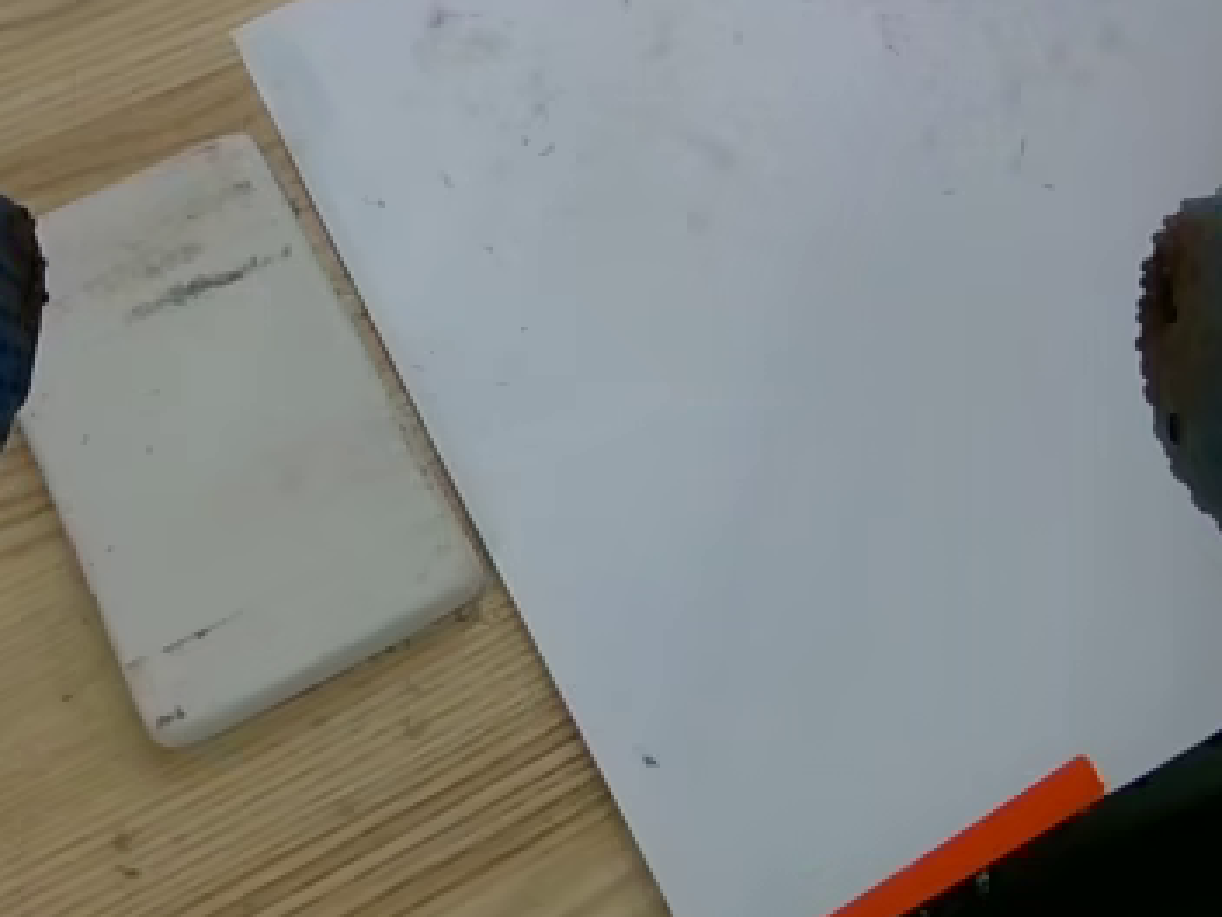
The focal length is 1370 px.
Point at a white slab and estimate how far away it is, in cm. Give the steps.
Pixel: (241, 428)
Opposite edges: (91, 196), (330, 675)
Size in the image = sqrt((330 - 91)^2 + (675 - 196)^2) = 535 px
Actual size: about 10.4 cm
Depth = focal length * actual size / size in the image = 1370 * 10.4 / 535 = 26.6 cm
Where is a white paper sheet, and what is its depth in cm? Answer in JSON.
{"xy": [848, 310], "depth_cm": 27.1}
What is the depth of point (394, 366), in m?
0.267
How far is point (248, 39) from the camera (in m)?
0.298
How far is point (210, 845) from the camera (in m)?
0.232
